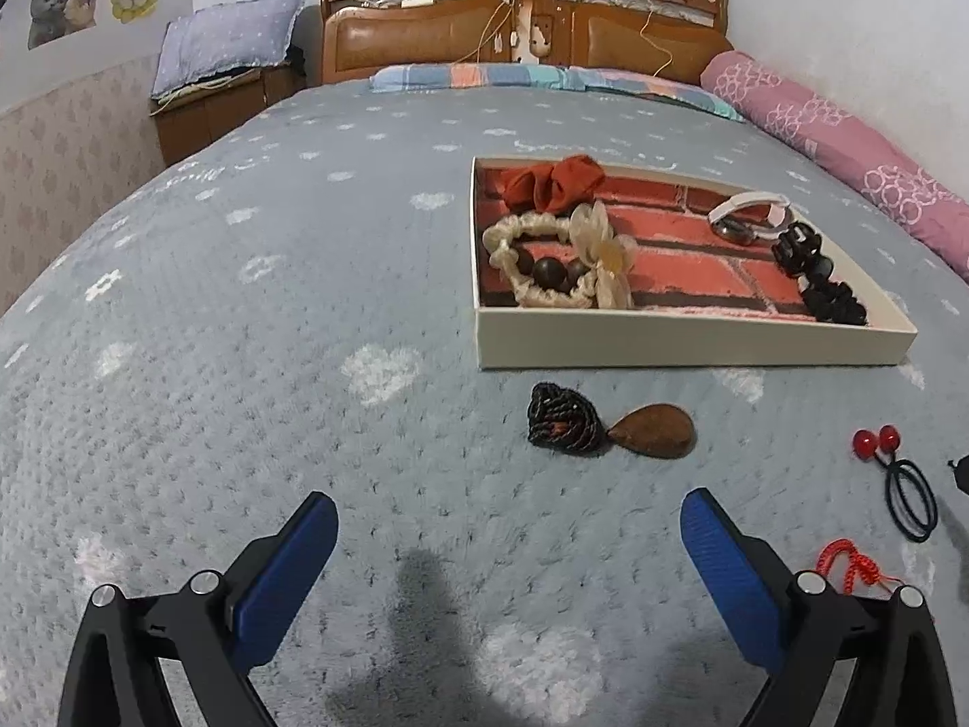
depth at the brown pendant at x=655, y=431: 169 mm
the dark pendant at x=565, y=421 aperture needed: 32 mm
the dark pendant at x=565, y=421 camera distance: 164 mm
